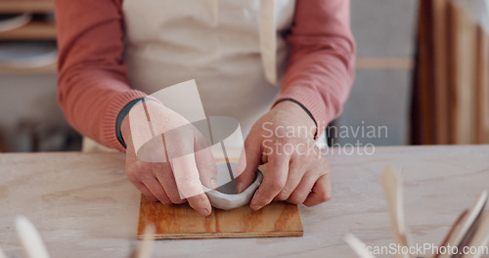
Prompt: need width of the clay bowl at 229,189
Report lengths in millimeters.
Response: 83 millimeters.

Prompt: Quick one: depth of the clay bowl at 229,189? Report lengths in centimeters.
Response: 111.6 centimeters.

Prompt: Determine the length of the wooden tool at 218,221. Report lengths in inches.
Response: 9.2 inches.

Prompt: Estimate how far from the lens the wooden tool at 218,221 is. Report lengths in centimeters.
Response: 107.1 centimeters.

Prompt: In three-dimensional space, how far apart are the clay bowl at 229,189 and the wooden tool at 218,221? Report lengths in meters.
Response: 0.064 meters.

